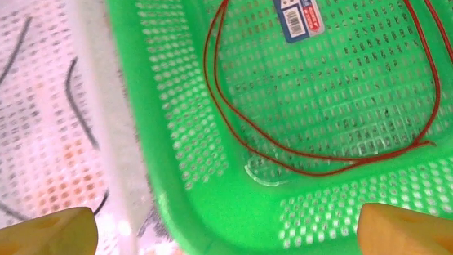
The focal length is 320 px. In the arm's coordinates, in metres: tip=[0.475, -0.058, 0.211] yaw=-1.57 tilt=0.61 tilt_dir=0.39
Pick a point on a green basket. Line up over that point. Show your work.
Green basket: at (206, 213)
Going straight down, the gripper lands at: (282, 164)
Gap right in the picture ≈ -0.046 m
Gap up in the picture ≈ -0.027 m
Picture right, in the arm's axes = (cos(yaw), sin(yaw)) = (cos(-1.57), sin(-1.57)) = (0.001, -1.000)
Picture up, in the arm's axes = (-sin(yaw), cos(yaw)) = (1.000, 0.001)
Move = gap right × picture right + gap up × picture up = -0.046 × (0.001, -1.000) + (-0.027) × (1.000, 0.001) = (-0.027, 0.046) m
Target = tip + move = (0.475, -0.058) + (-0.027, 0.046) = (0.448, -0.012) m
Length of the move = √((-0.027)² + 0.046²) = 0.053 m
Already lined up (within 0.02 m)? 0.053 ≥ 0.02, so no
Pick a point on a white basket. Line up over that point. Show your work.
White basket: at (9, 66)
Going straight down, the gripper lands at: (282, 164)
Gap right in the picture ≈ -0.303 m
Gap up in the picture ≈ 0.108 m
Picture right, in the arm's axes = (cos(yaw), sin(yaw)) = (cos(-1.57), sin(-1.57)) = (0.001, -1.000)
Picture up, in the arm's axes = (-sin(yaw), cos(yaw)) = (1.000, 0.001)
Move = gap right × picture right + gap up × picture up = -0.303 × (0.001, -1.000) + 0.108 × (1.000, 0.001) = (0.108, 0.303) m
Target = tip + move = (0.475, -0.058) + (0.108, 0.303) = (0.583, 0.245) m
Length of the move = √(0.108² + 0.303²) = 0.322 m
Already lined up (within 0.02 m)? 0.322 ≥ 0.02, so no
